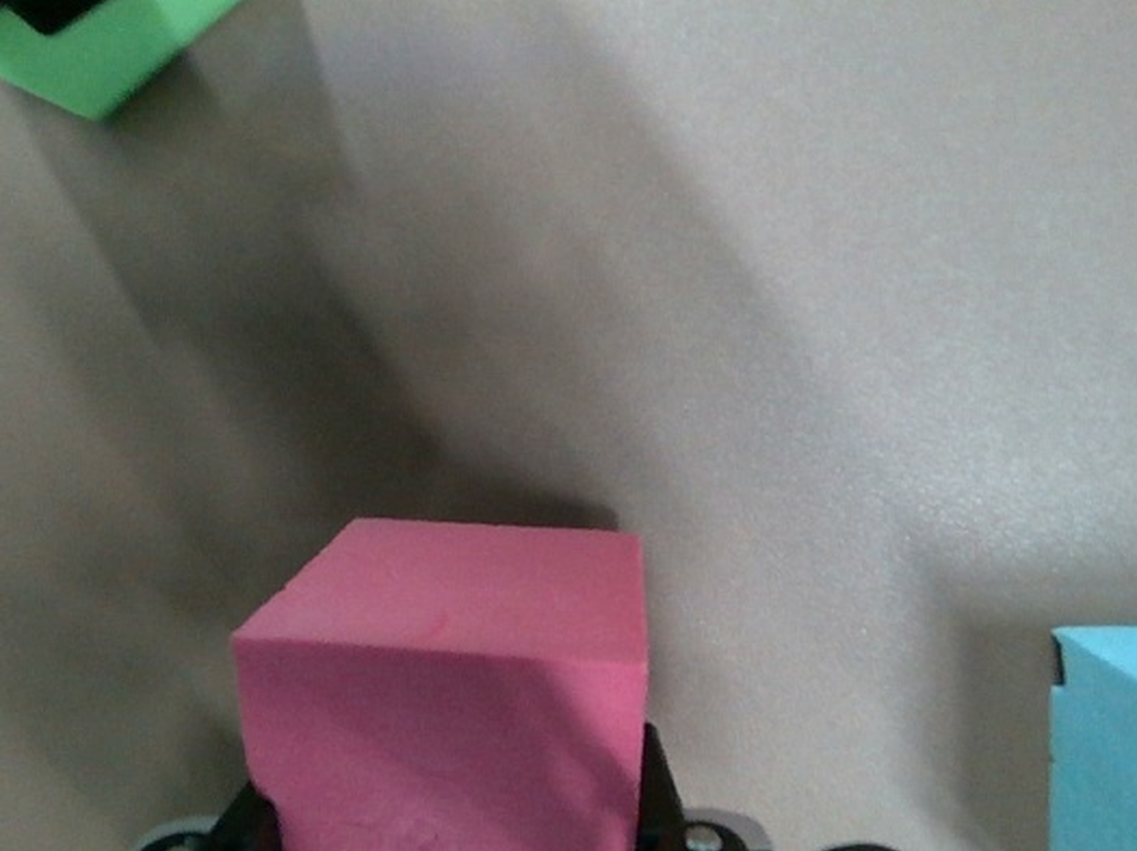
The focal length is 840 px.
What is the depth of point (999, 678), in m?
0.169
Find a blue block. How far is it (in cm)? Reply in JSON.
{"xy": [1133, 700], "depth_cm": 13.9}
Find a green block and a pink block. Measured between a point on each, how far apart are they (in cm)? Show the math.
Green block: pixel (83, 68), depth ≈ 17.9 cm
Pink block: pixel (445, 674), depth ≈ 11.1 cm
Gap across the image ≈ 14.1 cm
Depth gap = 17.9 - 11.1 = 6.8 cm
Distance = sqrt(gap across the image^2 + depth gap^2) = sqrt(14.1^2 + 6.8^2) = 15.7 cm
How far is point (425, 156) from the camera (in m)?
0.182
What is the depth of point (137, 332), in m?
0.197
